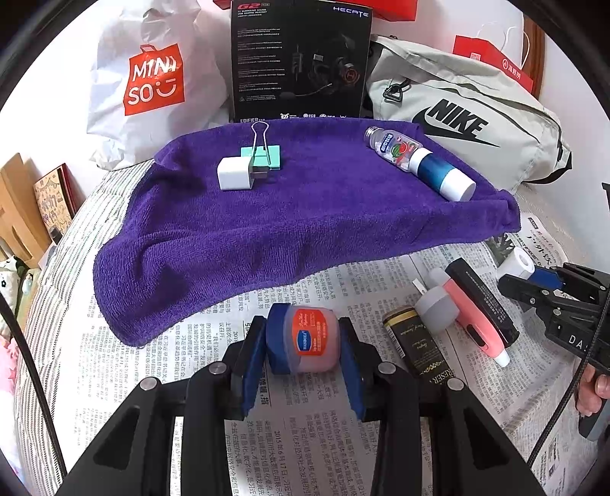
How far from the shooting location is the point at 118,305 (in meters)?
0.10

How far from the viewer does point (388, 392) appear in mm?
64

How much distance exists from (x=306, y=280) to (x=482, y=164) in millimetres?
344

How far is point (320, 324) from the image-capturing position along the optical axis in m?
0.11

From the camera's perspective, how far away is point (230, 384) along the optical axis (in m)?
0.07

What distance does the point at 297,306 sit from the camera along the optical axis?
0.379ft

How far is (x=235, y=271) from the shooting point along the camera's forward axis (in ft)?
0.42

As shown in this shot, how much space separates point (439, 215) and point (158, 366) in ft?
0.68

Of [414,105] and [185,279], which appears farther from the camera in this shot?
[414,105]

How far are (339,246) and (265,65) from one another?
0.31m

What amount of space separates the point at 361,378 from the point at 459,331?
98 mm

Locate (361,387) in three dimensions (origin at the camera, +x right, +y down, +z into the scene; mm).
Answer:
(20, 41, 68)

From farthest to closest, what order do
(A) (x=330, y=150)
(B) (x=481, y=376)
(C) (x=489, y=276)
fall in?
(A) (x=330, y=150) → (C) (x=489, y=276) → (B) (x=481, y=376)

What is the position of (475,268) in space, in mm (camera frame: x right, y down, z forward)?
(147, 3, 158)

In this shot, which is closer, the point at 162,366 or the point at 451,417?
the point at 451,417

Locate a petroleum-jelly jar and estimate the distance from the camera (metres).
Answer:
[305,339], 0.103 metres

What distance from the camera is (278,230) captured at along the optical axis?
0.12 metres

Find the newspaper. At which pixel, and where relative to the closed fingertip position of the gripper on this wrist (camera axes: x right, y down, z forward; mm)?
(305, 427), offset (2, 42, -39)

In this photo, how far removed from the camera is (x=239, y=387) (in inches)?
2.69
